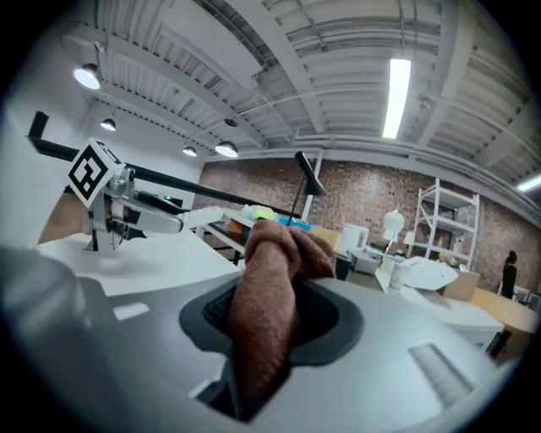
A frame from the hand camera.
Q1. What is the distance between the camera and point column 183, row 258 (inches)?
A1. Around 11.0 inches.

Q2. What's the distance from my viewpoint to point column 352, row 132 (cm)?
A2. I'd estimate 215.0 centimetres.

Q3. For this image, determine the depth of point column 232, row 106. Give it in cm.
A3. Somewhere near 243.0 centimetres.

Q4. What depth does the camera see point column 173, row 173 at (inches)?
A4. Around 183.6 inches.

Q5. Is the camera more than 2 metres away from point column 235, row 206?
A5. Yes.

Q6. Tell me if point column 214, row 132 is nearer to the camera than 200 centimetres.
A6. No.

